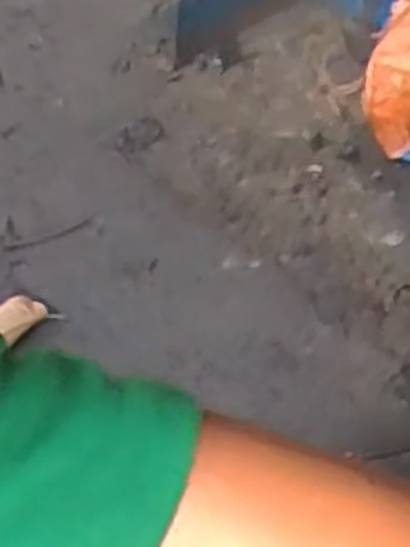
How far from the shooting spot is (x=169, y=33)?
1.439 m

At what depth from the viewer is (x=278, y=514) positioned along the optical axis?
0.697 feet

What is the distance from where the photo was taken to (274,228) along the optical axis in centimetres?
124.0

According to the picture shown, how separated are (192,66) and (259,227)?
13.61 inches

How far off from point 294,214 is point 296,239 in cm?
6.9

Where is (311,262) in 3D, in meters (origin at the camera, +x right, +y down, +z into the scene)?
(0.129, -0.012, 1.159)

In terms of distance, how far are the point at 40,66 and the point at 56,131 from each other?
22.4 centimetres

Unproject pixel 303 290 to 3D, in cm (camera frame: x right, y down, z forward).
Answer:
(12.1, 2.2, 116.3)

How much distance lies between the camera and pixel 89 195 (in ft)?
4.121

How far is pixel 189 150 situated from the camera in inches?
52.50

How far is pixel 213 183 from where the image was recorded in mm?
1273

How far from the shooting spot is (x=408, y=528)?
227 mm

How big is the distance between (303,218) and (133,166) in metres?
0.250

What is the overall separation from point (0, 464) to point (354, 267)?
3.335ft

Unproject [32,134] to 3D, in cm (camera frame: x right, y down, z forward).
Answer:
(-23.2, -18.6, 126.1)

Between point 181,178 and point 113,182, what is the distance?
0.092 m

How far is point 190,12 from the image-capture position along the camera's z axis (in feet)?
4.560

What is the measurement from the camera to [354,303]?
1.138 m
